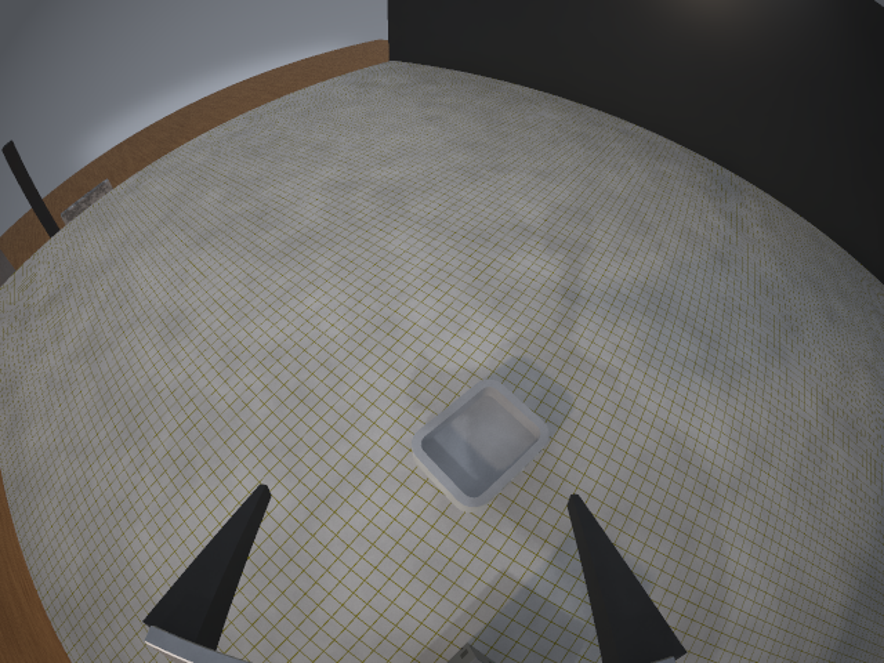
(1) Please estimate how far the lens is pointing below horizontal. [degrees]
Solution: 53°
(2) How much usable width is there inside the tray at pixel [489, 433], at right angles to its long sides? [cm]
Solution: 5 centimetres
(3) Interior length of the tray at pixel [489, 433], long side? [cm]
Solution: 7 centimetres
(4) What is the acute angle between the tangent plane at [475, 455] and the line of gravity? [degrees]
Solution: 90°
